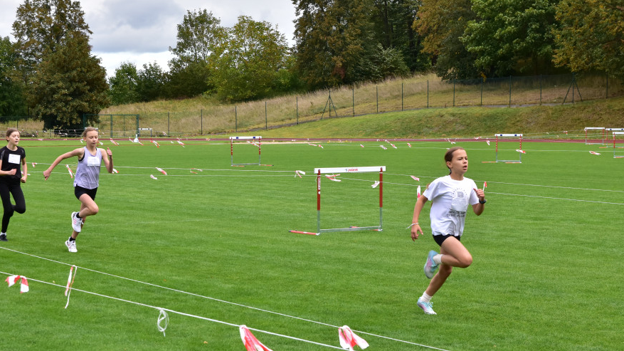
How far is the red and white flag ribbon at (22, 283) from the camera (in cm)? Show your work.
Opposite edges: (5, 279), (28, 290)
True size ≈ 32.5 cm
Size in the image = √((28 − 5)² + (290 − 279)²) = 25 px
Focal length ≈ 740 px
Depth = focal length × true size ÷ size in the image = 740 × 32.5 ÷ 25 = 962.0 cm
